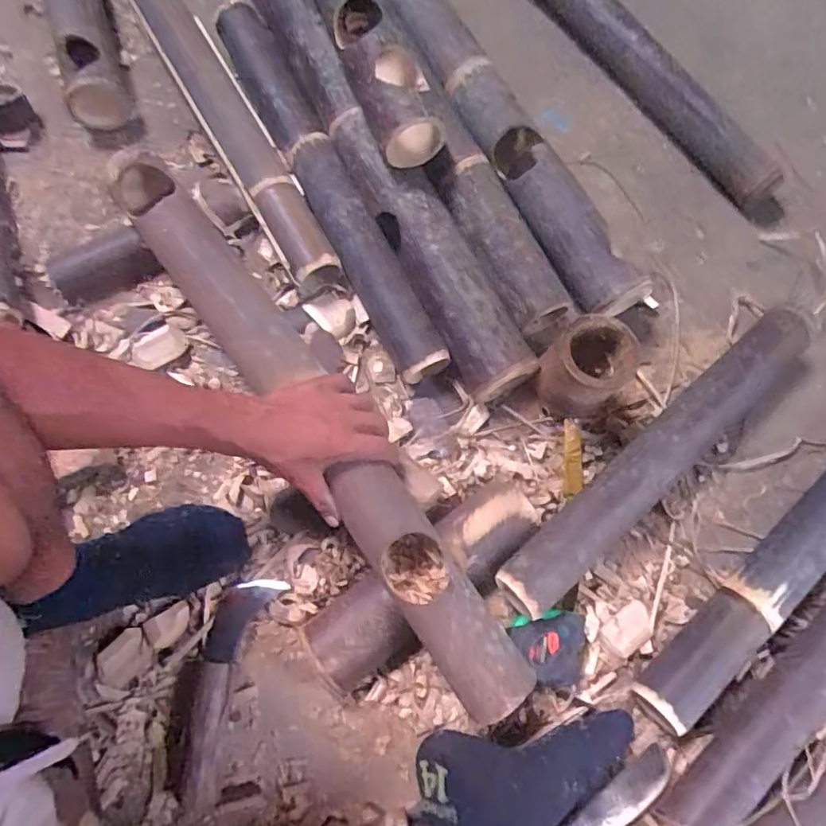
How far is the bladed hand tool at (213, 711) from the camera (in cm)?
57.6
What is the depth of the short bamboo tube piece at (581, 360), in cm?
63.3
